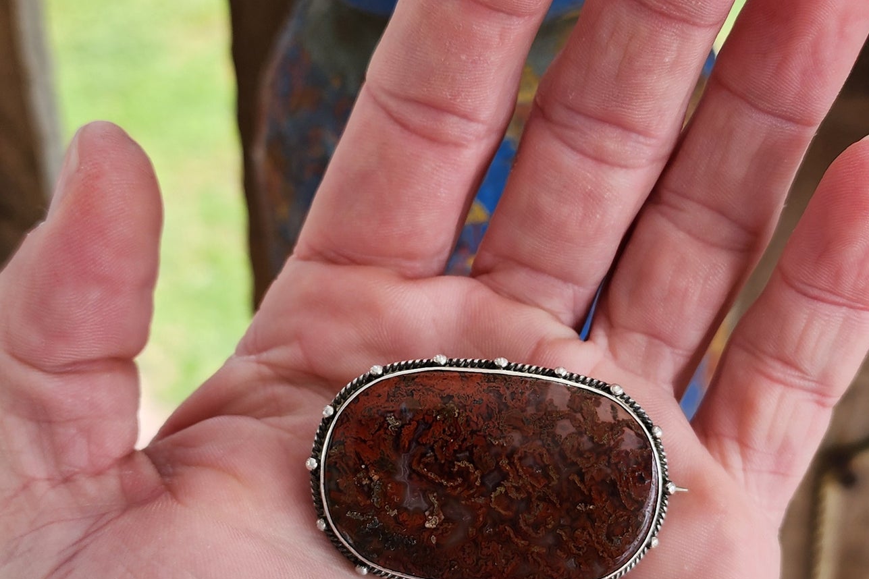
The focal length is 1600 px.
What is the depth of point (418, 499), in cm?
24.9
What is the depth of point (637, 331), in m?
0.27
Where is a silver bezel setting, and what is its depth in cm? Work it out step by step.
Pixel: (487, 369)
Edges: (308, 461), (671, 486)
Apparent size = sqrt((671 - 308)**2 + (486 - 461)**2) = 364 px
True size ~ 5.6 cm
Distance from the camera = focal length * true size / apparent size = 1600 * 5.6 / 364 = 24.6 cm
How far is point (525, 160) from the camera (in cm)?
25.2
